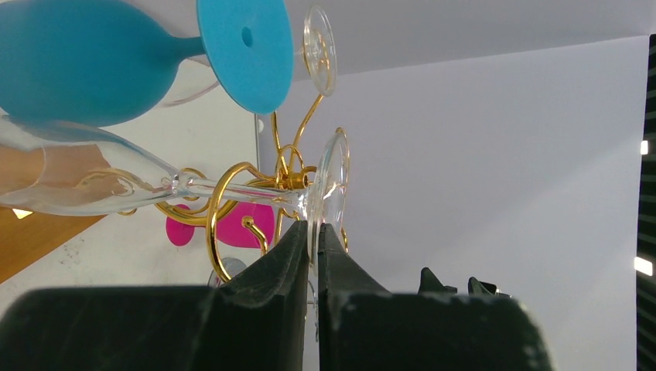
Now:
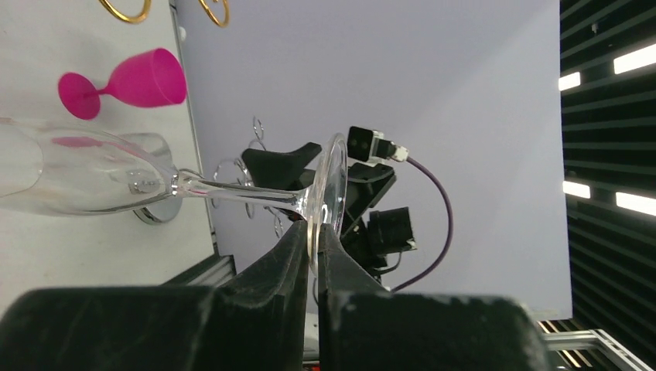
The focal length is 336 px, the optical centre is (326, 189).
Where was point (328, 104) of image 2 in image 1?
[392, 206]
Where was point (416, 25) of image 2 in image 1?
[488, 142]
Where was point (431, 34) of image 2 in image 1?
[502, 151]
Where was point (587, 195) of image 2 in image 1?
[650, 273]
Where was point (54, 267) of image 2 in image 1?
out of view
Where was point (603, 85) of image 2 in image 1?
out of view
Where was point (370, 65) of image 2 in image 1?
[438, 174]
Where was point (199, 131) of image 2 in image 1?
hidden
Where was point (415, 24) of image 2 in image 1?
[487, 140]
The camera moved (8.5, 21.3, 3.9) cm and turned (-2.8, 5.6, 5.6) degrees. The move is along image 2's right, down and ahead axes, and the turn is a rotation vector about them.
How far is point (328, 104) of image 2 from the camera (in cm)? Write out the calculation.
In image 1: (392, 206)
Lens distortion: small
Without the rotation = (392, 206) rotated by (2.8, -5.6, -5.6) degrees = (359, 185)
Disparity in y = 185 − 104 = 81 px
Pixels from centre = 185 − 189 = -4 px
Depth = (focal length × move down − pixels from centre × move ahead) ÷ disparity = (336 × 21.3 − (-4) × 3.9) ÷ 81 = (7156.8 − (-15.6)) ÷ 81 = 7172.4 ÷ 81 = 88.5 cm
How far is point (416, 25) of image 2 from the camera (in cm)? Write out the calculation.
In image 1: (488, 142)
Lens distortion: small
Without the rotation = (488, 142) rotated by (2.8, -5.6, -5.6) degrees = (445, 114)
Disparity in y = 114 − 25 = 89 px
Pixels from centre = 114 − 189 = -75 px
Depth = (focal length × move down − pixels from centre × move ahead) ÷ disparity = (336 × 21.3 − (-75) × 3.9) ÷ 89 = (7156.8 − (-292.5)) ÷ 89 = 7449.3 ÷ 89 = 83.7 cm
